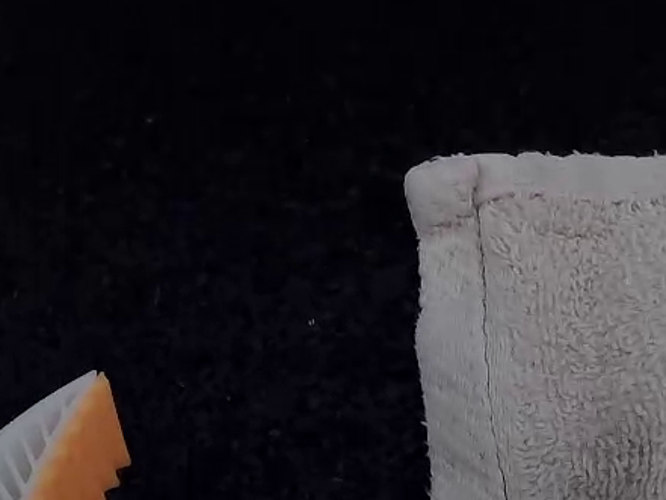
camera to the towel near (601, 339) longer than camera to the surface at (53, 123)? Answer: No.
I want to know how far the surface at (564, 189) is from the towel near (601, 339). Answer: 1.2 inches.
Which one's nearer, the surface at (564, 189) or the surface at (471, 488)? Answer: The surface at (471, 488).
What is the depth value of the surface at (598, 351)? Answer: 5.5 inches.
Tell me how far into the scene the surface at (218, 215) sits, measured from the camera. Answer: 6.2 inches.
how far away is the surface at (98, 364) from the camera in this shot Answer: 5.7 inches.
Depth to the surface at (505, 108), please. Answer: 6.5 inches.
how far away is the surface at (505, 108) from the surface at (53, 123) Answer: 3.9 inches.
